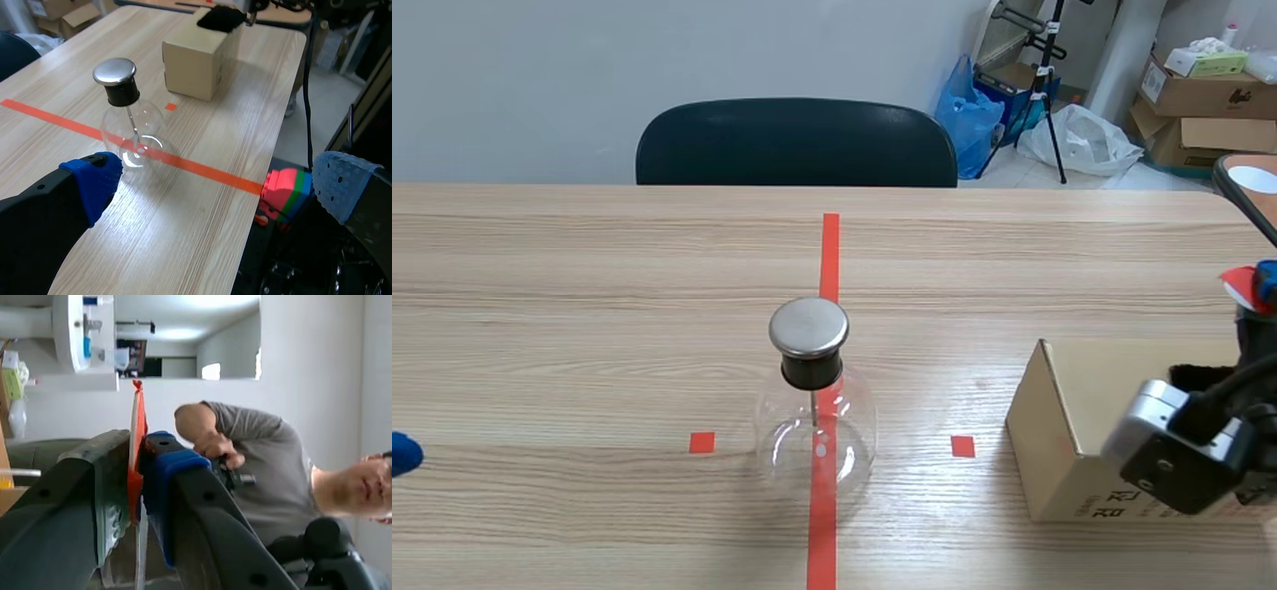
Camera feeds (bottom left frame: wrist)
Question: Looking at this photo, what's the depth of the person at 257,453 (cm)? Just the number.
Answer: 115.2

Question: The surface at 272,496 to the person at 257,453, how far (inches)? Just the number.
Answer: 4.8

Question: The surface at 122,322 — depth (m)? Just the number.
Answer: 2.586

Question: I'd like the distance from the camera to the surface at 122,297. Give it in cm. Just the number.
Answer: 252.0

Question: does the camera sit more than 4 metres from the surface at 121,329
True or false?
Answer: false

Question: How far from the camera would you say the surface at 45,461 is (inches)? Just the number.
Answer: 39.8

